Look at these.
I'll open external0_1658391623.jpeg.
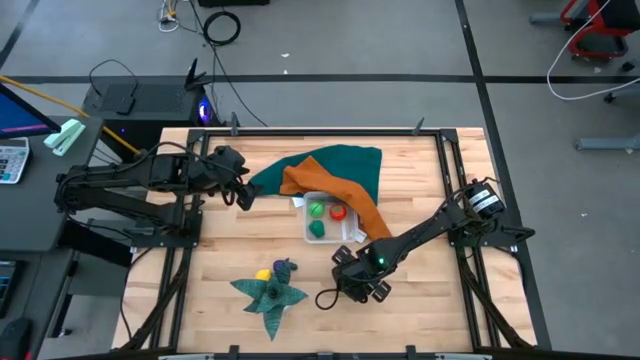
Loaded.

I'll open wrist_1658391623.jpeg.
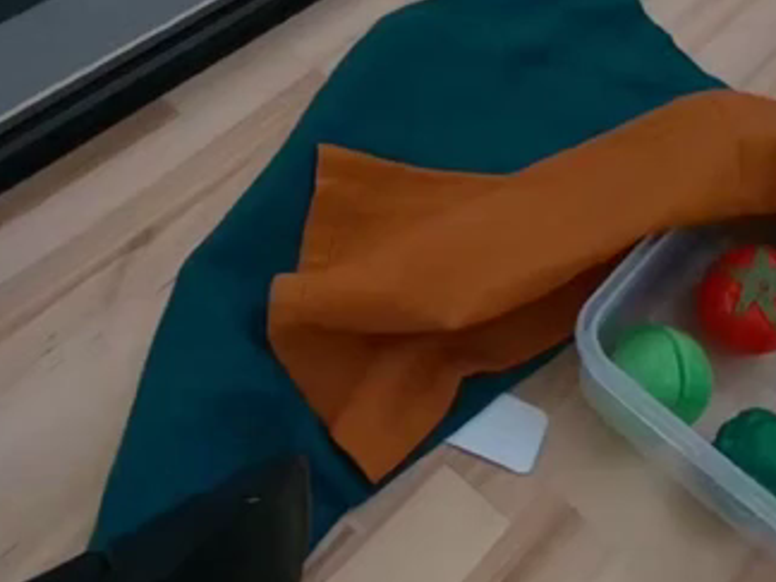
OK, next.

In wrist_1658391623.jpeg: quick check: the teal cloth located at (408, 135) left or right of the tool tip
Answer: Left.
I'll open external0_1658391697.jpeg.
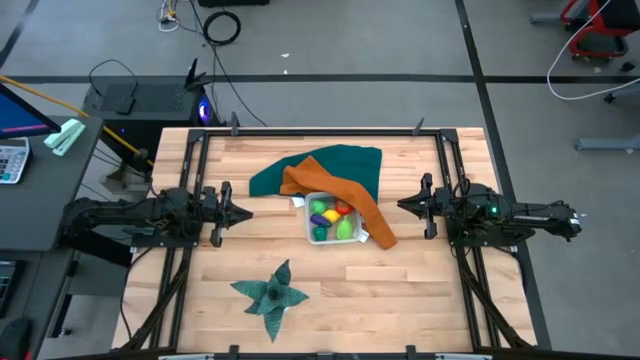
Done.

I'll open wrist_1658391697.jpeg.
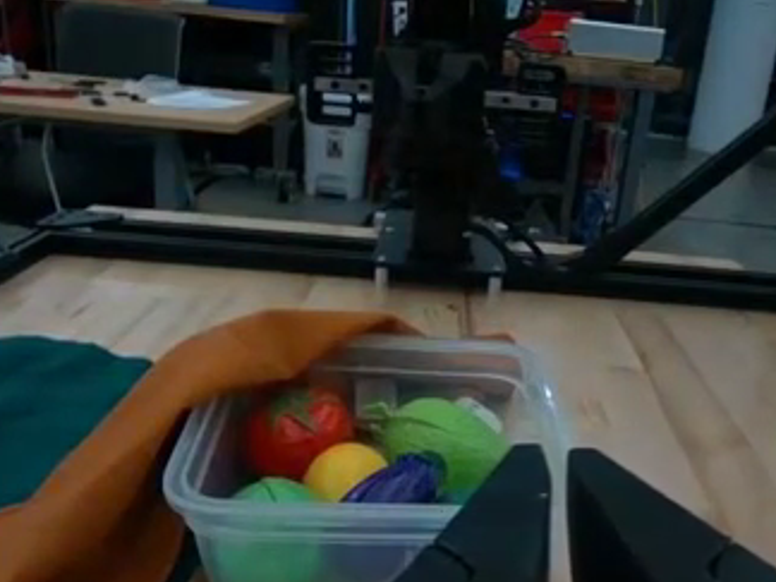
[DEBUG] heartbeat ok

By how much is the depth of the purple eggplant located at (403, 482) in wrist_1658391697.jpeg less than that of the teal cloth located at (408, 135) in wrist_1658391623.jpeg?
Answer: 9.7 cm.
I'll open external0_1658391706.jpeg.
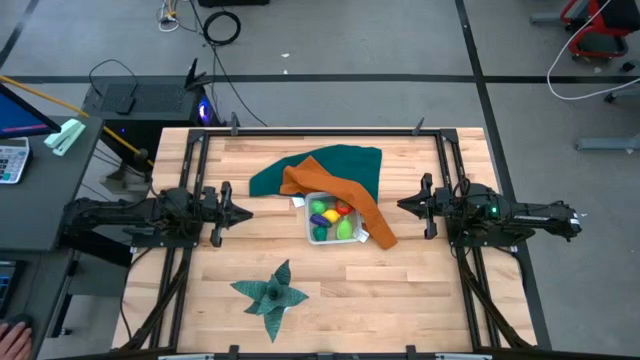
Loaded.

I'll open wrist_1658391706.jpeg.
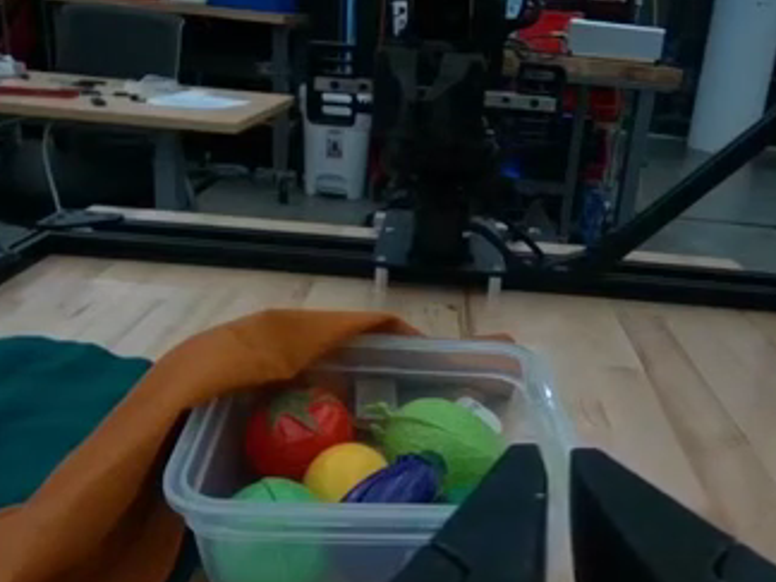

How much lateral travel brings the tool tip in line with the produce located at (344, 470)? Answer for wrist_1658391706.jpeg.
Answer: Left by 7.7 cm.
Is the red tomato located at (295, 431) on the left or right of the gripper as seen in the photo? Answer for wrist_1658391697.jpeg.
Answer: Left.
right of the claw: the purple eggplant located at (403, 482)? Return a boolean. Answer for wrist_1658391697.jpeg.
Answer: False
